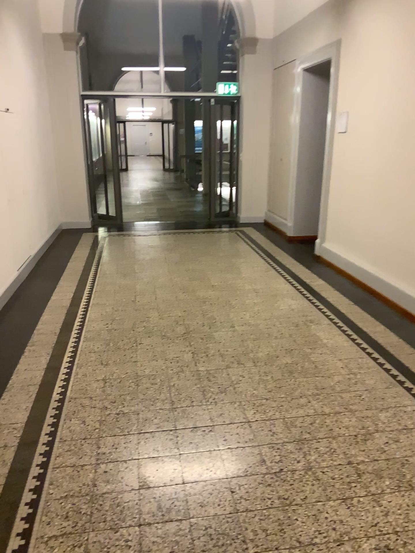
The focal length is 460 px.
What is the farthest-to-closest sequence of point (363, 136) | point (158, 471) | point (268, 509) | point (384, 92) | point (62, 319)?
point (363, 136) → point (384, 92) → point (62, 319) → point (158, 471) → point (268, 509)

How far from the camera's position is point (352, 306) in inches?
164

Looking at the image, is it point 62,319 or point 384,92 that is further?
point 384,92

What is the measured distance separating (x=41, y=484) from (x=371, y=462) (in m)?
1.54

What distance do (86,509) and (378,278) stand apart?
339cm

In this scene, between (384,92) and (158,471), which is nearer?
(158,471)

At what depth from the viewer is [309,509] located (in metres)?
1.91

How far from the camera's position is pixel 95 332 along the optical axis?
363cm

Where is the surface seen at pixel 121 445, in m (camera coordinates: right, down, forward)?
(-0.43, 0.88, 2.31)

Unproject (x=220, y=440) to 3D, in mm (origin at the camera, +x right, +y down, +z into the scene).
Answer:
(71, 873, 2348)

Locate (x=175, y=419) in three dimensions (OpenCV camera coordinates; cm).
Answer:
(-17, 82, 253)

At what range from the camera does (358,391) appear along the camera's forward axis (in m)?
2.80

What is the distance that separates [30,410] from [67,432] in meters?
0.31

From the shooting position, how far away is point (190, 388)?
2834mm

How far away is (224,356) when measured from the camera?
3.25 m

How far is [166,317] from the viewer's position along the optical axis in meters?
3.93

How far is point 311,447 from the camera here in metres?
2.30

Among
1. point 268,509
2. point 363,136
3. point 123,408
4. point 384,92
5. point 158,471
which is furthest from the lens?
point 363,136

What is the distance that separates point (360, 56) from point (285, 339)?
2881 mm

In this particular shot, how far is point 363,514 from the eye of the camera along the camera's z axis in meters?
1.89

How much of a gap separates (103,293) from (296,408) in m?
2.46

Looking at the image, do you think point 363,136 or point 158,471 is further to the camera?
point 363,136

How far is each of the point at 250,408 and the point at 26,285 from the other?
299 cm
